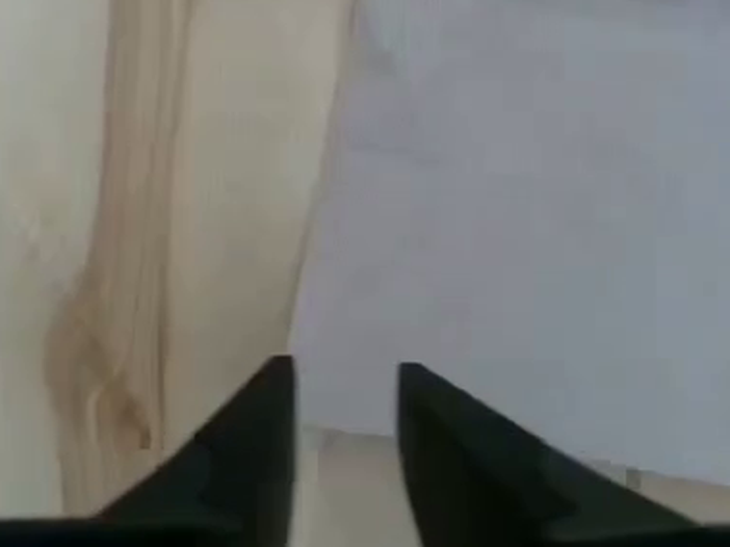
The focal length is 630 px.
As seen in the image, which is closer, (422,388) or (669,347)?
(422,388)

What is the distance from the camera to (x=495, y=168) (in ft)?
0.530

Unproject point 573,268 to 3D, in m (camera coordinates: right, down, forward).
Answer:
(0.051, -0.001, 0.164)

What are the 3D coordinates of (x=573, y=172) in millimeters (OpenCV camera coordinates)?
(51, -25, 164)

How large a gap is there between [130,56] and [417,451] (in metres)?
0.123

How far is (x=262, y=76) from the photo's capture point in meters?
0.159

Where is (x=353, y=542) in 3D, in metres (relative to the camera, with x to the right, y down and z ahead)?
(-0.003, 0.071, 0.165)

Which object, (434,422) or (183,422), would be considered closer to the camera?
(434,422)

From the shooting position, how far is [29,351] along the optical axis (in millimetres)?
154

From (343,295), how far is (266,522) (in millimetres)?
96

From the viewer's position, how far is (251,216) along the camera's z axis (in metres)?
0.159

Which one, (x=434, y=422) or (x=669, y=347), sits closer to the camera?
(x=434, y=422)

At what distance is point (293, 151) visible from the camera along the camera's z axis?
0.160 meters

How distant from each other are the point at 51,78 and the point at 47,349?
7.1 centimetres

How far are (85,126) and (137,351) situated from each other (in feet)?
0.197

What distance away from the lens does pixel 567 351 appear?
0.164 metres

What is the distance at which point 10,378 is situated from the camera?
0.503 ft

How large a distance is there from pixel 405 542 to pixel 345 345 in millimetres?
55

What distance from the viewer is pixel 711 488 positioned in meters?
0.170

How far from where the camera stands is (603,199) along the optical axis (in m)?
0.165

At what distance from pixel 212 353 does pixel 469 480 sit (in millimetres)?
99
